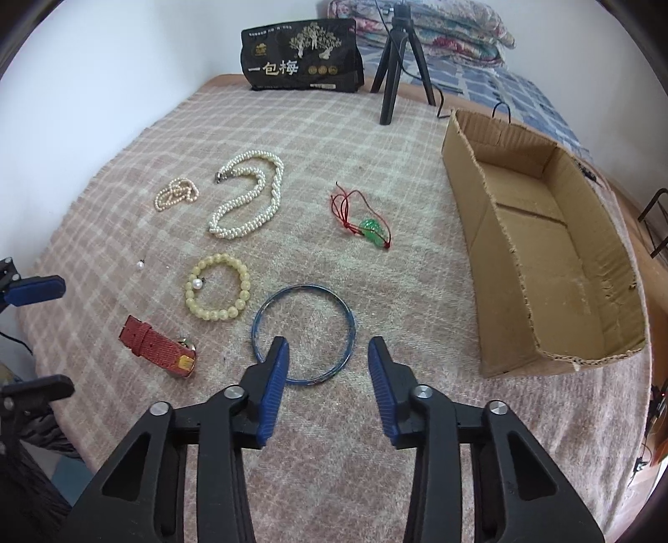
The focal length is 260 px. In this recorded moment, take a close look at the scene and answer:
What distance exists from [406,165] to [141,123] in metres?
0.544

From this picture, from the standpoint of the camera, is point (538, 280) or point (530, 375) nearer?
point (530, 375)

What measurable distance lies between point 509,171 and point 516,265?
0.709 feet

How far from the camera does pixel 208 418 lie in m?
0.062

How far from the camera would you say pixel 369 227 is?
0.204 meters

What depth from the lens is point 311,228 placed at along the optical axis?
0.207 meters

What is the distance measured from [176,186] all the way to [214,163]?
0.179 ft

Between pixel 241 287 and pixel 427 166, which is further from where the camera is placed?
pixel 427 166

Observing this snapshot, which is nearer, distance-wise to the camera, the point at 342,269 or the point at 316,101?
the point at 342,269

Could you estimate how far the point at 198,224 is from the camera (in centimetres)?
22.2

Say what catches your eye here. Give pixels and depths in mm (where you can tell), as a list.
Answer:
- small pearl strand (176,193)
- loose pearl (141,264): 205 mm
- twisted pearl necklace (249,194)
- cardboard box (472,184): 163 mm
- checked blanket (376,176): 238 mm
- thin blue bangle (304,334)

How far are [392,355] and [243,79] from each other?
2.130 ft

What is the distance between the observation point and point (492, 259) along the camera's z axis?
0.138 meters

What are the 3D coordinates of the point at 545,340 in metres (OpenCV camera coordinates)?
(0.164, 0.048, 0.138)

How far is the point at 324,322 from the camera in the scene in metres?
0.169

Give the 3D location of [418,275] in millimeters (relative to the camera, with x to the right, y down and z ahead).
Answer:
(66, -1, 180)

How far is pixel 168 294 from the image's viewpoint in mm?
188

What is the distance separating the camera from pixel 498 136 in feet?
0.702
